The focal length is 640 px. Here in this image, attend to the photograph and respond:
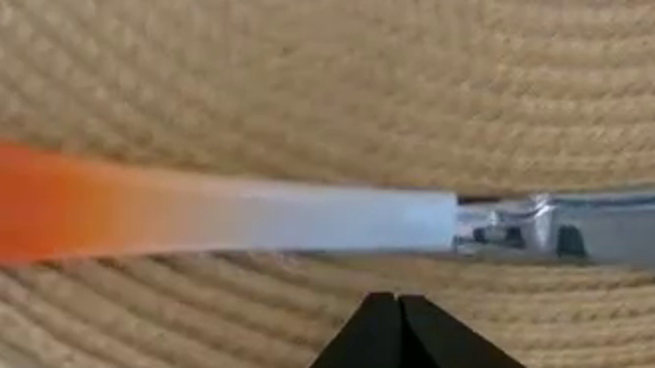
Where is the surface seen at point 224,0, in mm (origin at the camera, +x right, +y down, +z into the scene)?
(-18, -32, 115)

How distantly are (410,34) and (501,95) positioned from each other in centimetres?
2.0

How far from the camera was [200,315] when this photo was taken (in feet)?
0.37

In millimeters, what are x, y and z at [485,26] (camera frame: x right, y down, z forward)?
(29, -29, 119)

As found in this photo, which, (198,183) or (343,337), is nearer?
(343,337)

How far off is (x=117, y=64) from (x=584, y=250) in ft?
0.29

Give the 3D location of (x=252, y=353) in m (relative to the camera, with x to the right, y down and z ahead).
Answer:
(-0.013, 0.030, 0.114)

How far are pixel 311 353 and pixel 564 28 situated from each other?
7.6 centimetres

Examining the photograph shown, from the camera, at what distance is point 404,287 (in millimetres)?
117

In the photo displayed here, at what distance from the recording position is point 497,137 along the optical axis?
0.12 meters

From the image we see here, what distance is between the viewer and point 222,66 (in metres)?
0.11

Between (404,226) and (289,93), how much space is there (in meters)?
0.03

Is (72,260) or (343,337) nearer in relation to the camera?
(343,337)

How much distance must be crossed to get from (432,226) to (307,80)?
0.03 metres

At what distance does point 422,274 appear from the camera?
11.7cm

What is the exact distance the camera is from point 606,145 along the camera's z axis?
0.12m

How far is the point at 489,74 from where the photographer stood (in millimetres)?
119

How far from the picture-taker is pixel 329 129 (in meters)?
0.12

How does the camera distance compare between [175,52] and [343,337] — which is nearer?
[343,337]

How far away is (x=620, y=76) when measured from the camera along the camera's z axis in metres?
0.12

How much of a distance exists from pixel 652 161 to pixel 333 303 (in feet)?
0.21
